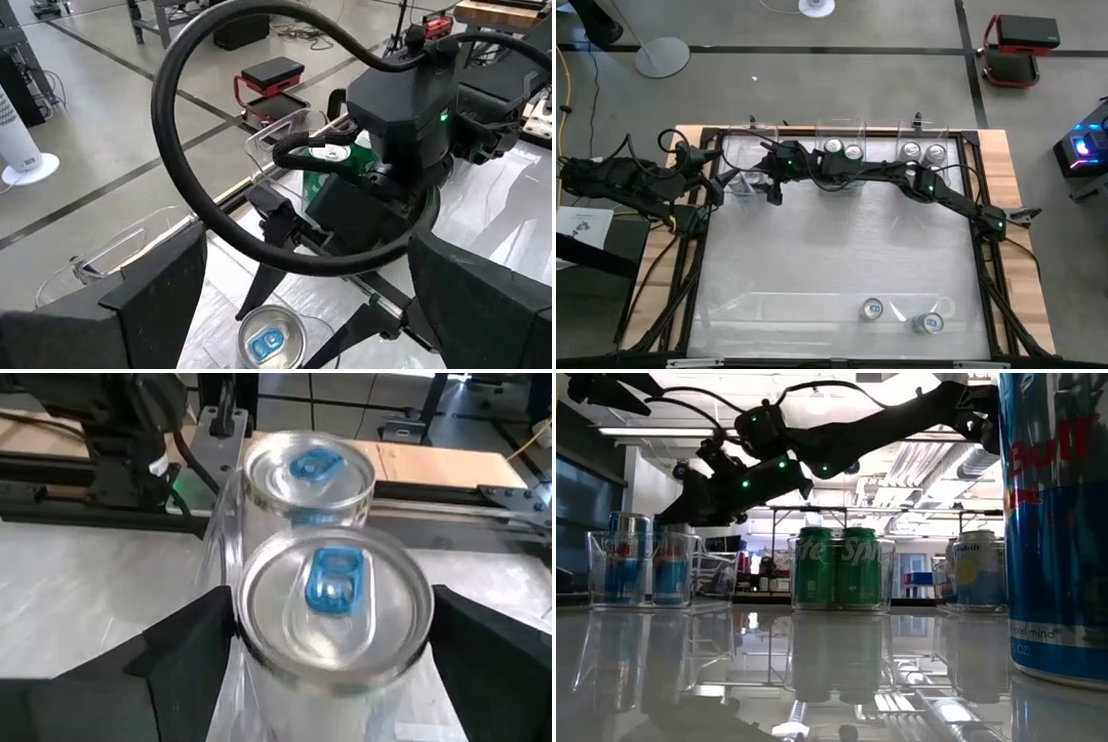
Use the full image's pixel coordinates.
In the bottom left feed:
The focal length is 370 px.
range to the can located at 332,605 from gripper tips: 16 mm
